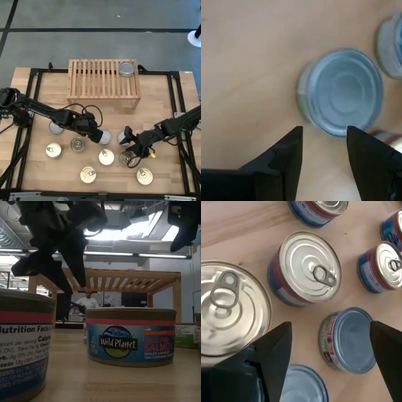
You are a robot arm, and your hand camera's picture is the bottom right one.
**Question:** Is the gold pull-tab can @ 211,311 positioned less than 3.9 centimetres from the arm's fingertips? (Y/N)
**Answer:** N

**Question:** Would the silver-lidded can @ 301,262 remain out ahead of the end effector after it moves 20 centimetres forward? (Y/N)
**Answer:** N

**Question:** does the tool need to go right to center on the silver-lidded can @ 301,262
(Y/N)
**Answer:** N

